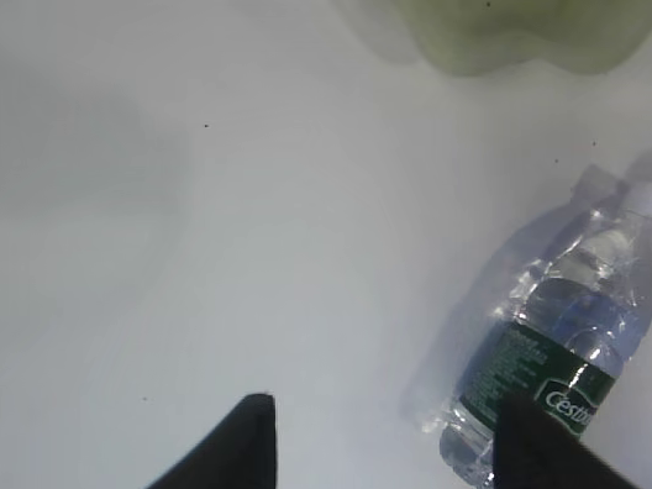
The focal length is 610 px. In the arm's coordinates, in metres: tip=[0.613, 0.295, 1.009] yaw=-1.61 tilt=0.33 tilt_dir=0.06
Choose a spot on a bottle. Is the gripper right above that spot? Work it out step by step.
Bottle: pixel (577, 317)
Where the gripper would land: (393, 314)
Error right in the picture ≈ 0.090 m
Error up in the picture ≈ 0.006 m
Picture right, in the arm's axes = (cos(yaw), sin(yaw)) = (cos(-1.61), sin(-1.61)) = (-0.039, -0.999)
Picture up, in the arm's axes = (-sin(yaw), cos(yaw)) = (0.999, -0.039)
Move = error right × picture right + error up × picture up = 0.090 × (-0.039, -0.999) + 0.006 × (0.999, -0.039) = (0.002, -0.090) m
Target = tip + move = (0.613, 0.295) + (0.002, -0.090) = (0.615, 0.205) m
Length of the move = √(0.002² + (-0.090)²) = 0.090 m
Lined up (within 0.02 m)? 0.090 ≥ 0.02, so no
